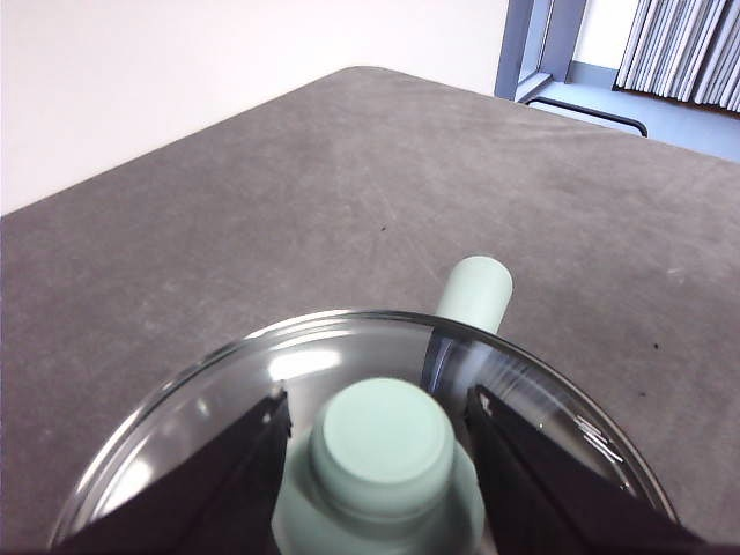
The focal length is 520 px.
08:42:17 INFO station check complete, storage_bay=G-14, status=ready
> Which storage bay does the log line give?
The storage bay is G-14.
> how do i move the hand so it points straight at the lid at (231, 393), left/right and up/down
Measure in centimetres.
left 4.8 centimeters, down 2.3 centimeters
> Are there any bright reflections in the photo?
Yes, light is reflecting in bright patches off the shiny round surface.
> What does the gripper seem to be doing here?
It seems to be gripping a round, shiny lid by its knob, either to lift it or to set it down.
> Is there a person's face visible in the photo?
No, there is no face in view.
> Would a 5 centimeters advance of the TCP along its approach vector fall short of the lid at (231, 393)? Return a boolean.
false
